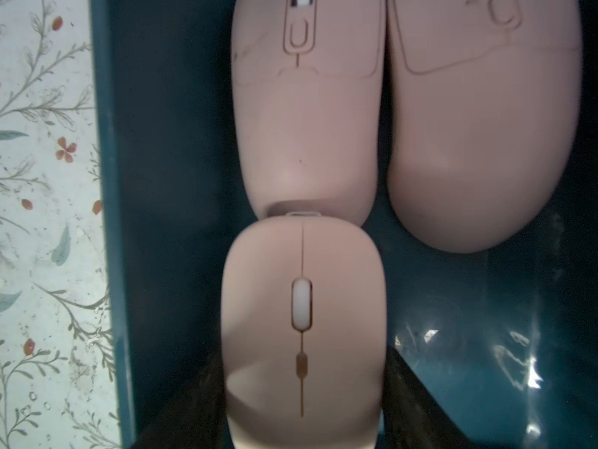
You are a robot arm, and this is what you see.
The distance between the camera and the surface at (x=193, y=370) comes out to 9.6 cm.
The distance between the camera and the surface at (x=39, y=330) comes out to 16.2 cm.
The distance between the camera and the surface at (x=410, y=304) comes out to 12.1 cm.
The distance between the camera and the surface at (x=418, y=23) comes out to 8.0 cm.
